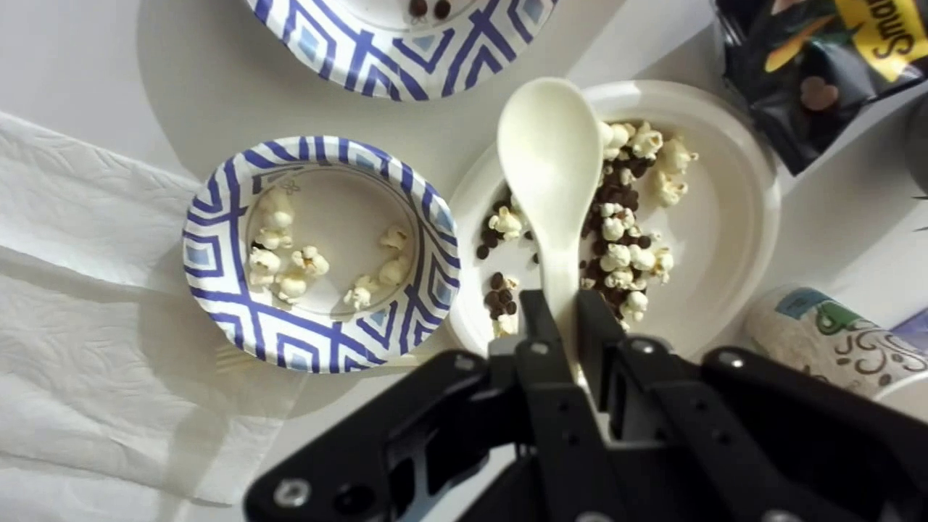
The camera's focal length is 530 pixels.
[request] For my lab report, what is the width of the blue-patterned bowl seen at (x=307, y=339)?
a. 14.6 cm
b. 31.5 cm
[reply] a
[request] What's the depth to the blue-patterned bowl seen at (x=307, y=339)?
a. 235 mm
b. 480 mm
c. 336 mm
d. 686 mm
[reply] c
